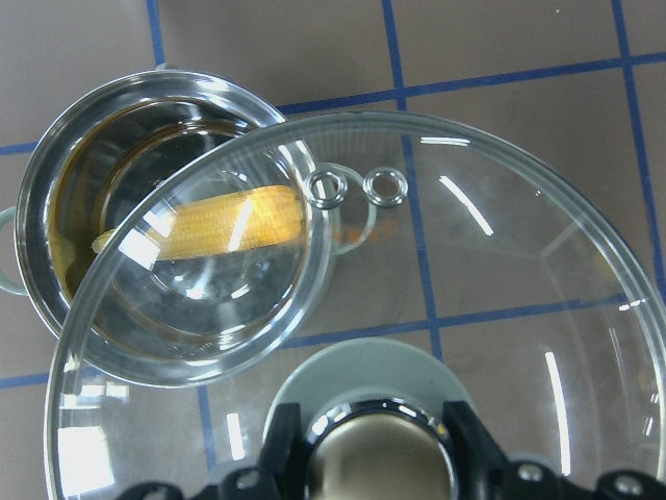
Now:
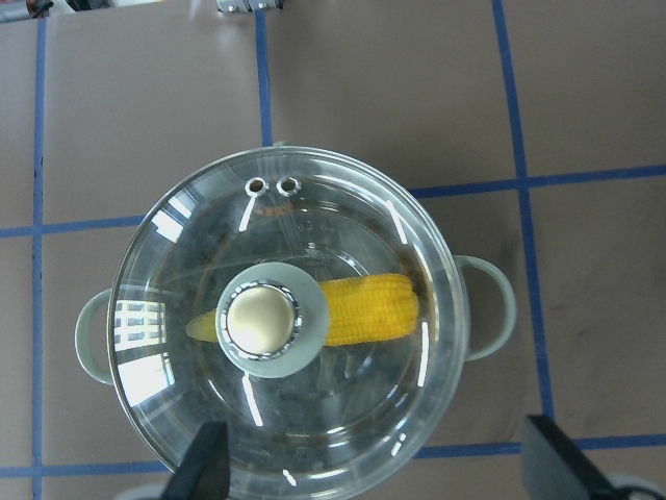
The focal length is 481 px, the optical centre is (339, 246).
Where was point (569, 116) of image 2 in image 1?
[440, 28]
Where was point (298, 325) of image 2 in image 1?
moved
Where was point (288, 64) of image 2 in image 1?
out of view
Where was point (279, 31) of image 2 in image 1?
out of view
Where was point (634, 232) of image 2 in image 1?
[499, 132]
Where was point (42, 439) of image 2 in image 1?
out of view
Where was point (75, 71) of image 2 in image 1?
out of view
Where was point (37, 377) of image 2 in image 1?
out of view
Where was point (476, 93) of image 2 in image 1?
[355, 10]
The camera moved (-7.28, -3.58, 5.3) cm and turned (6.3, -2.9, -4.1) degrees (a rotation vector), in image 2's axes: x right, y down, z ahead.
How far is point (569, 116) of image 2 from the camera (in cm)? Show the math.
Match in image 1: (440, 28)
Lens distortion: small
With the camera's turn undone = (440, 28) rotated by (-6.3, 2.9, 4.1) degrees = (474, 95)
Disparity in x = 474 - 569 = -95 px
Pixels from centre = 474 - 339 = 135 px
Depth = (focal length * move right - pixels from centre * move ahead) / disparity = (481 * (-7.28) - 135 * 5.3) / (-95) = (-3501.68 - 715.5) / (-95) = -4217.18 / (-95) = 44.4 cm
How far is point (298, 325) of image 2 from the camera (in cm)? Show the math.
Match in image 1: it moved, so can't triangulate
Depth by eye ≈ 27.2 cm
